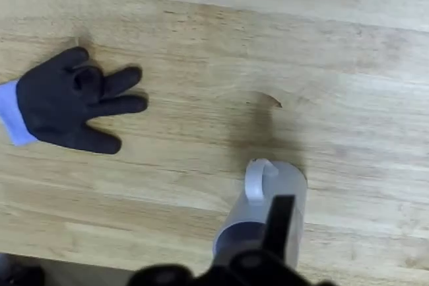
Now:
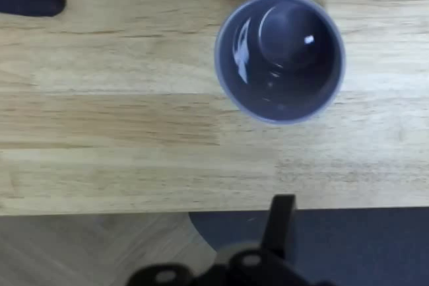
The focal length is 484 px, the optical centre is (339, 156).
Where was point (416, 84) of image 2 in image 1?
[367, 227]
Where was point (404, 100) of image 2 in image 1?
[358, 236]
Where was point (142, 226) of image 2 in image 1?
hidden
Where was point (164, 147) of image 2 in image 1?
[181, 238]
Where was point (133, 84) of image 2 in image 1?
[163, 198]
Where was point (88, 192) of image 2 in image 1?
[125, 256]
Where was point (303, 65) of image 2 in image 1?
hidden
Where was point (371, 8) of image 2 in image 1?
[339, 177]
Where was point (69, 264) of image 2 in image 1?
hidden
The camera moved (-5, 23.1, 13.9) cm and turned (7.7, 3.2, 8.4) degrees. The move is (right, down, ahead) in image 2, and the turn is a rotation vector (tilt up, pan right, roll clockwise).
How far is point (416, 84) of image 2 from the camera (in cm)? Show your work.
Match in image 1: (367, 227)
Lens distortion: small
Without the rotation = (367, 227) rotated by (-7.7, -3.2, -8.4) degrees = (356, 292)
Parallax in y = 292 - 84 = 208 px
Pixels from centre = 292 - 156 = 136 px
Depth = (focal length × move down - pixels from centre × move ahead) / parallax = (484 × 23.1 - 136 × 13.9) / 208 = (11180.4 - 1890.4) / 208 = 9290 / 208 = 44.7 cm
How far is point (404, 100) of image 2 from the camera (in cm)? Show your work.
Match in image 1: (358, 236)
Lens distortion: small
Without the rotation = (358, 236) rotated by (-7.7, -3.2, -8.4) degrees = (348, 303)
Parallax in y = 303 - 100 = 203 px
Pixels from centre = 303 - 156 = 147 px
Depth = (focal length × move down - pixels from centre × move ahead) / parallax = (484 × 23.1 - 147 × 13.9) / 203 = (11180.4 - 2043.3) / 203 = 9137.1 / 203 = 45.0 cm
